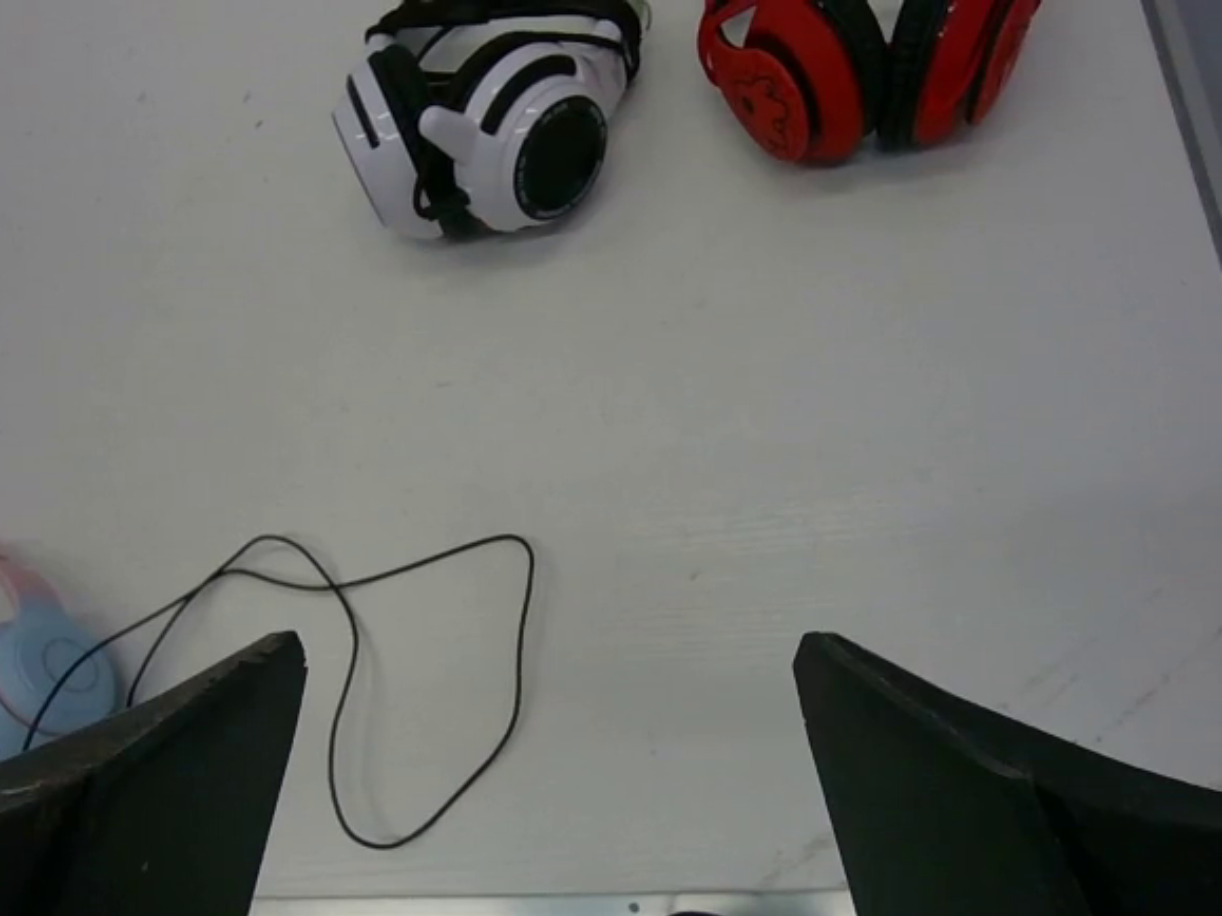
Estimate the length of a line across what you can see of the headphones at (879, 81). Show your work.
Actual size ≈ 14.3 cm
Edge pixels: (712, 81), (1005, 81)
Size in pixels = 1005 − 712 = 293 px
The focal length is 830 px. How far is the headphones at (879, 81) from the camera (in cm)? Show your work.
Distance = focal length × actual size / size in pixels = 830 × 14.3 / 293 = 40.5 cm
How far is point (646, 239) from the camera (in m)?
0.468
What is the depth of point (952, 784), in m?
0.091
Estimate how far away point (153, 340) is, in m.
0.535
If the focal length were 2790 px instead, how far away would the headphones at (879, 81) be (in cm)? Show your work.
Distance = focal length × actual size / size in pixels = 2790 × 14.3 / 293 = 136.2 cm
